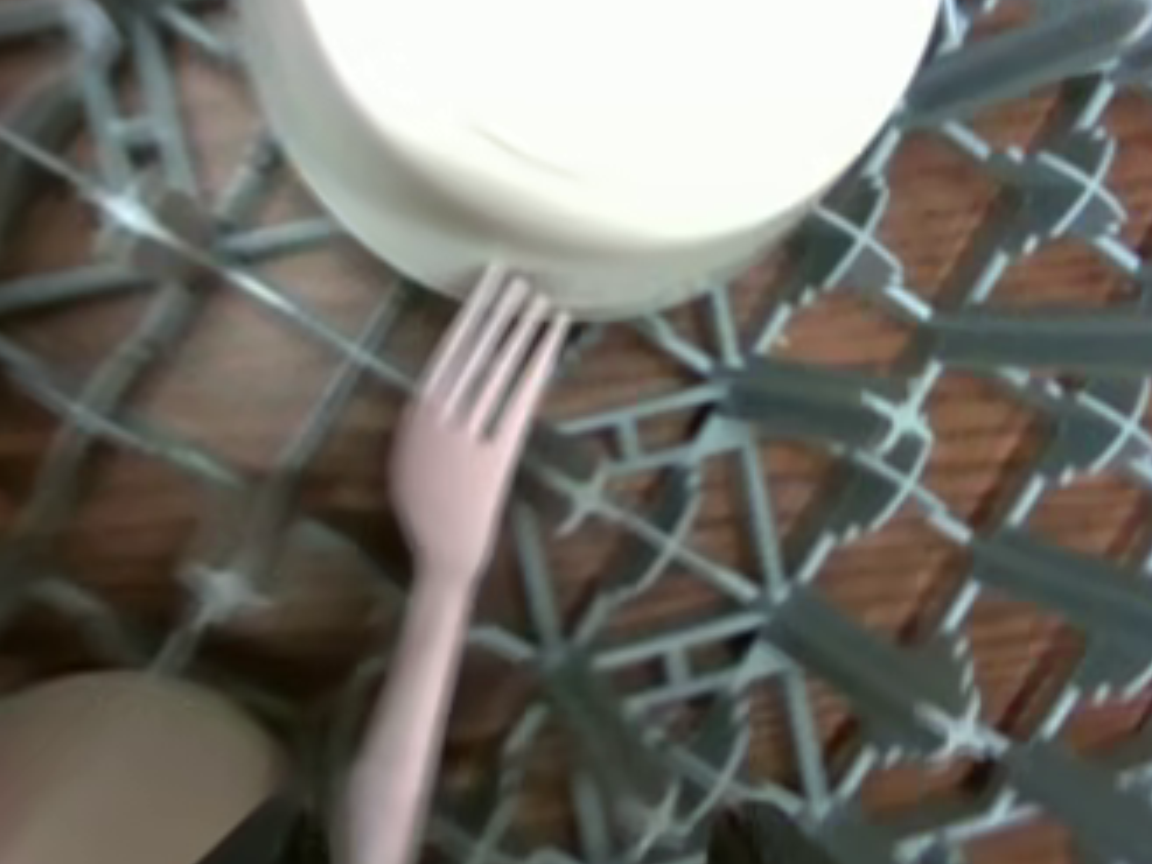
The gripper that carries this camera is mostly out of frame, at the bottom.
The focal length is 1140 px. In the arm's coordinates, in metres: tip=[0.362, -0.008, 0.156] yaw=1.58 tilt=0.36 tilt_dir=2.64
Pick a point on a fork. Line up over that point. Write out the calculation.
Fork: at (467, 425)
Spot straight below the gripper: (410, 580)
Offset right in the picture ~ 0.007 m
Offset up in the picture ~ 0.028 m
Picture right, in the arm's axes = (cos(yaw), sin(yaw)) = (cos(1.58), sin(1.58)) = (-0.009, 1.000)
Picture up, in the arm's axes = (-sin(yaw), cos(yaw)) = (-1.000, -0.009)
Move = offset right * picture right + offset up * picture up = 0.007 * (-0.009, 1.000) + 0.028 * (-1.000, -0.009) = (-0.028, 0.007) m
Goal = tip + move = (0.362, -0.008) + (-0.028, 0.007) = (0.334, -0.001) m
Distance to move = sqrt((-0.028)**2 + 0.007**2) = 0.029 m
Lined up already (within 0.02 m)? 0.029 >= 0.02, so no
